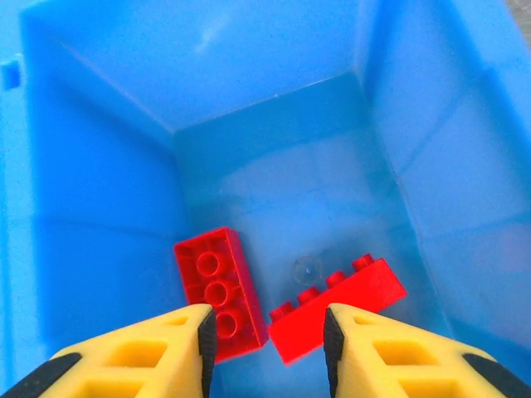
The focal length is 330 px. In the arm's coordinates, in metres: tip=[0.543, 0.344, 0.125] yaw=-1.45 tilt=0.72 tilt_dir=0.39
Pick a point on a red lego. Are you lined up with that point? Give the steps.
Red lego: pixel (211, 260)
Spot straight below the gripper: (300, 300)
Error right in the picture ≈ -0.048 m
Error up in the picture ≈ 0.019 m
Picture right, in the arm's axes = (cos(yaw), sin(yaw)) = (cos(-1.45), sin(-1.45)) = (0.121, -0.993)
Picture up, in the arm's axes = (-sin(yaw), cos(yaw)) = (0.993, 0.121)
Move = error right * picture right + error up * picture up = -0.048 * (0.121, -0.993) + 0.019 * (0.993, 0.121) = (0.013, 0.050) m
Target = tip + move = (0.543, 0.344) + (0.013, 0.050) = (0.556, 0.394) m
Distance to move = sqrt(0.013^2 + 0.050^2) = 0.052 m
Lined up (within 0.02 m)? 0.052 >= 0.02, so no
